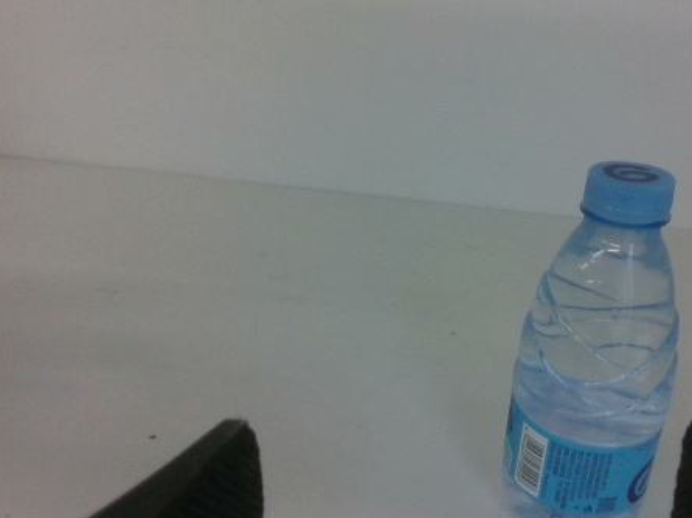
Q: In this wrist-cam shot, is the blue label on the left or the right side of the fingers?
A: right
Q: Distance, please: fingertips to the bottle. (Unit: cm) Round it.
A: 15
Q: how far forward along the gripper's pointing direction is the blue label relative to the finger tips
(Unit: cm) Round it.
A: 13
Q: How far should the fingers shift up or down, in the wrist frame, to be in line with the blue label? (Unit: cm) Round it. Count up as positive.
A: -10
